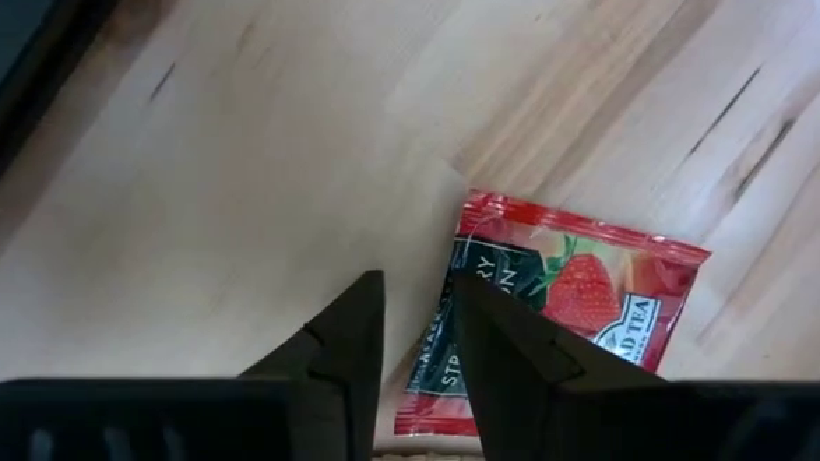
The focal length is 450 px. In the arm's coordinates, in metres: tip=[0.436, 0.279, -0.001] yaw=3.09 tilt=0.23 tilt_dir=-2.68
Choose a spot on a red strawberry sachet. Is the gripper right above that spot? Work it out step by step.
Red strawberry sachet: at (601, 274)
Going straight down, the gripper lands at: (420, 292)
Error right in the picture ≈ 0.044 m
Error up in the picture ≈ 0.004 m
Picture right, in the arm's axes = (cos(yaw), sin(yaw)) = (cos(3.09), sin(3.09)) = (-0.999, 0.052)
Picture up, in the arm's axes = (-sin(yaw), cos(yaw)) = (-0.052, -0.999)
Move = error right * picture right + error up * picture up = 0.044 * (-0.999, 0.052) + 0.004 * (-0.052, -0.999) = (-0.044, -0.002) m
New position = tip + move = (0.436, 0.279) + (-0.044, -0.002) = (0.392, 0.277) m
Distance to move = sqrt((-0.044)^2 + (-0.002)^2) = 0.044 m
Lined up (within 0.02 m)? 0.044 >= 0.02, so no
